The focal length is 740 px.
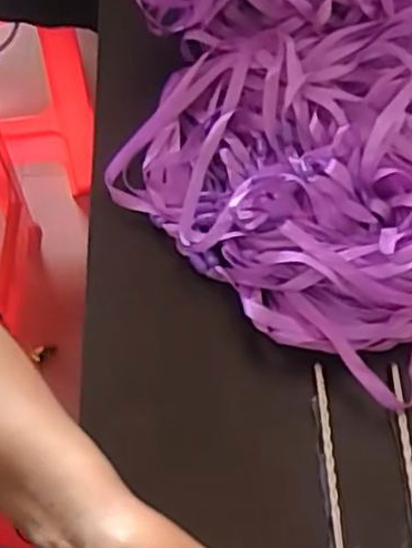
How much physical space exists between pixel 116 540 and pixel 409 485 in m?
0.226

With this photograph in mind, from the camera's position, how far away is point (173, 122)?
0.595 meters

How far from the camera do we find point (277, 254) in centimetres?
48.9

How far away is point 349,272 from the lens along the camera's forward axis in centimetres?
47.5

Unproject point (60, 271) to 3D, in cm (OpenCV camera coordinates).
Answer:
(-31.4, -0.3, 157.5)

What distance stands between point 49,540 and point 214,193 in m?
0.302

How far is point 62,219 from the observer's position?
65.95 inches

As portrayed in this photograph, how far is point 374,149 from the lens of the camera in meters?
0.513

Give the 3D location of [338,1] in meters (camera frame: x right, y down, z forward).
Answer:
(0.095, -0.197, 0.586)

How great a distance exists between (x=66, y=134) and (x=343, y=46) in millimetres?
1046

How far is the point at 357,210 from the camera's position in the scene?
19.93 inches

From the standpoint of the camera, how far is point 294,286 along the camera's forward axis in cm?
48.7

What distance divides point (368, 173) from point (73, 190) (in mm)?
1199

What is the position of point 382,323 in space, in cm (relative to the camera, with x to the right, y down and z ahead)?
(11.2, 3.3, 48.2)

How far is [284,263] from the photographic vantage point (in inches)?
19.18

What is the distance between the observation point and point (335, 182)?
0.499m
